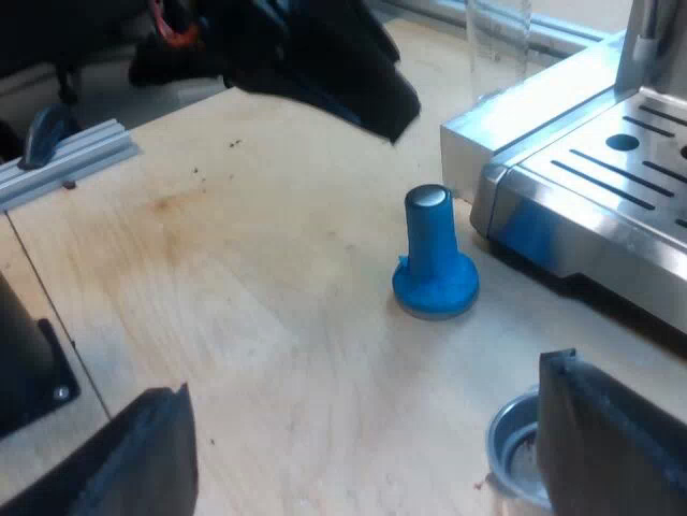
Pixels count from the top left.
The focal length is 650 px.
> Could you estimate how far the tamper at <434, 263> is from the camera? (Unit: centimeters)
36.2 centimeters.
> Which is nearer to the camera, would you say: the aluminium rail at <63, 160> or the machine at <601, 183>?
The machine.
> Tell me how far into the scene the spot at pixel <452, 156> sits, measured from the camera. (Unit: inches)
17.3 inches.
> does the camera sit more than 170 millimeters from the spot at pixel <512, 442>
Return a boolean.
True
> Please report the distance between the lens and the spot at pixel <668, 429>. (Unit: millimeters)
82 millimeters.
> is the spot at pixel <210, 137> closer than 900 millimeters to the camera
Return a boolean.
True
